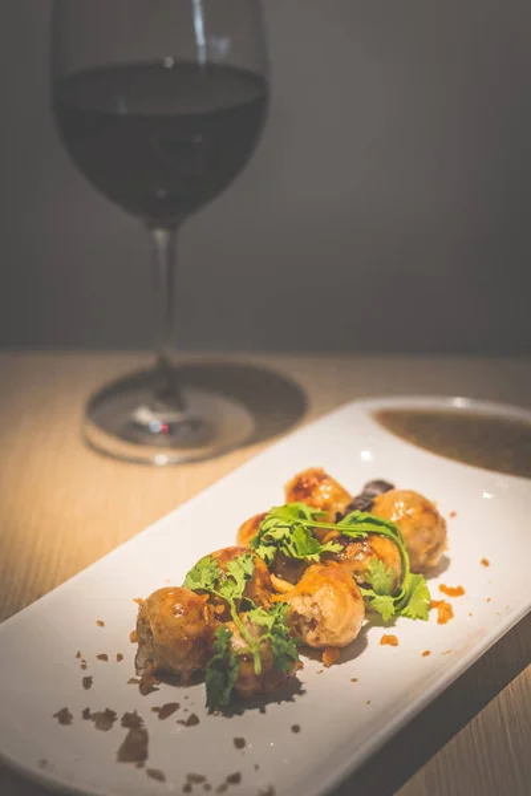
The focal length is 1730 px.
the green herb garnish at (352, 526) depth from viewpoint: 23.6 inches
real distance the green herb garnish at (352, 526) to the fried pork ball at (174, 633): 3.3 inches
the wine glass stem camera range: 30.8 inches
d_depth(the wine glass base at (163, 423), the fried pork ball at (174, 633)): 9.0 inches
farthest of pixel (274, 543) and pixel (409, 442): pixel (409, 442)
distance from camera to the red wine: 27.4 inches
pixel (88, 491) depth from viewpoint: 28.4 inches
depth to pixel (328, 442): 27.3 inches
